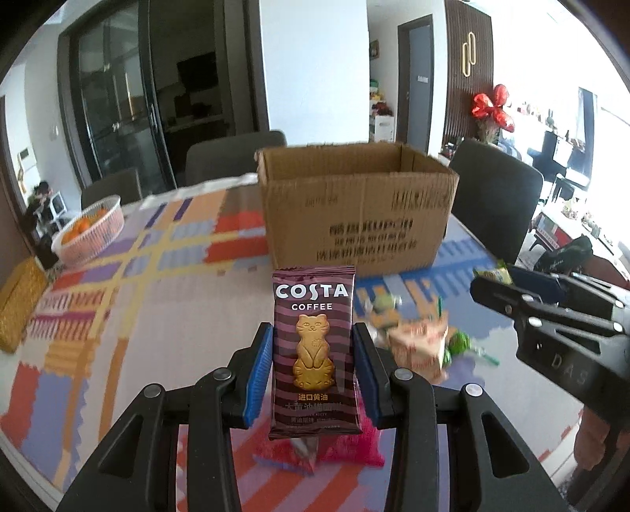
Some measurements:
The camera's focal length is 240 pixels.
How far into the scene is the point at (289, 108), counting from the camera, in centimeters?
It's about 114.3 centimeters away.
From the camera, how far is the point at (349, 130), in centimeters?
I'd say 127.7 centimeters.
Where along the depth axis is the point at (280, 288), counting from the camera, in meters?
Close to 0.122 meters.
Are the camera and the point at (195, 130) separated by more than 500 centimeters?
no
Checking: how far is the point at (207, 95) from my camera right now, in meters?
Roughly 2.543 meters.
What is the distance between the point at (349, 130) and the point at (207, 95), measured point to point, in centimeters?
The distance is about 267.0 centimeters.
